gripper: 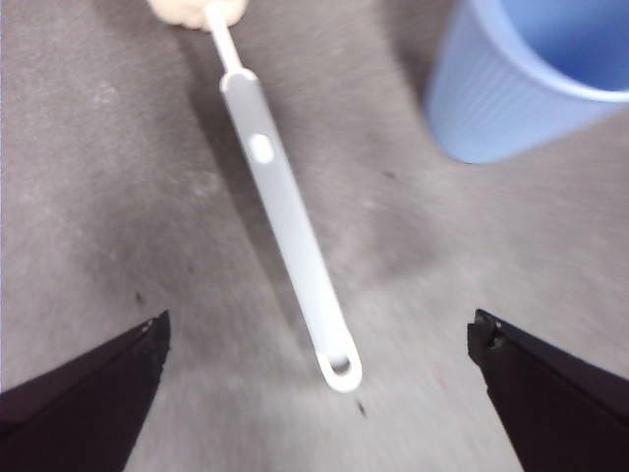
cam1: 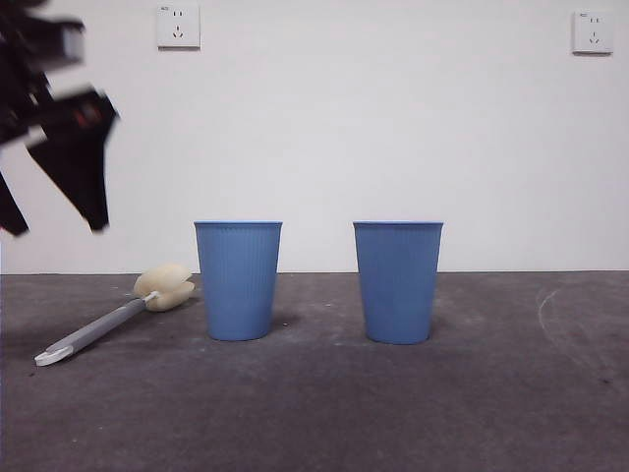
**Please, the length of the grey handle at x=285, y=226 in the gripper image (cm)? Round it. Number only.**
17

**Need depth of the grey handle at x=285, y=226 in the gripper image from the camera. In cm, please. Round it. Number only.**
22

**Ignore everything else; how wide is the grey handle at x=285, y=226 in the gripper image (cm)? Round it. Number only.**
2

